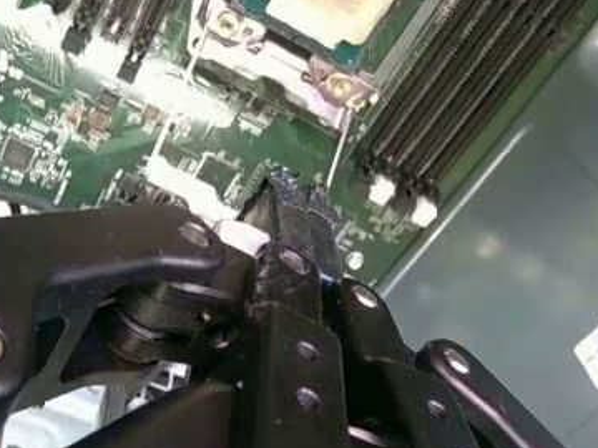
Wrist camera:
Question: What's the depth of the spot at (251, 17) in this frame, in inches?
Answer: 9.1

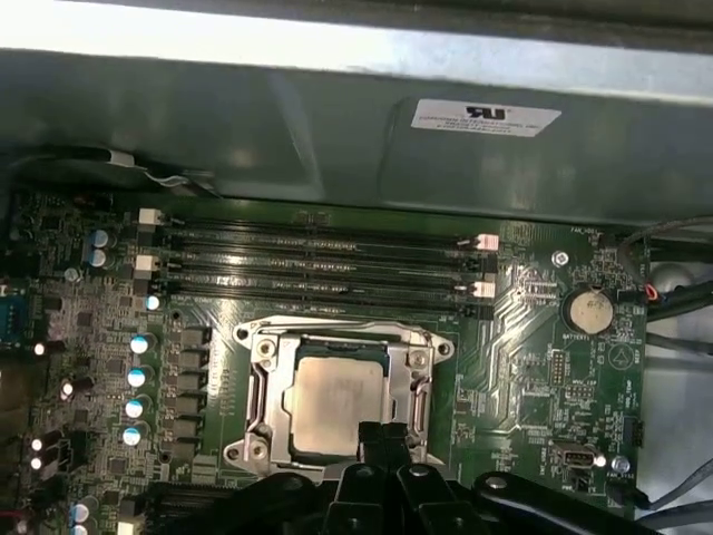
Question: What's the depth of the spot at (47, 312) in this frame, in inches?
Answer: 8.1

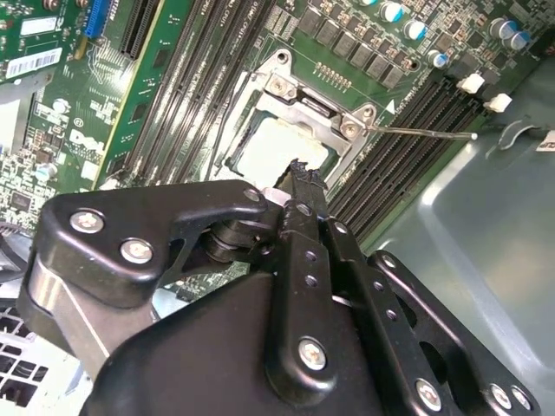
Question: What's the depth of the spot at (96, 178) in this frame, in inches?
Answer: 6.9

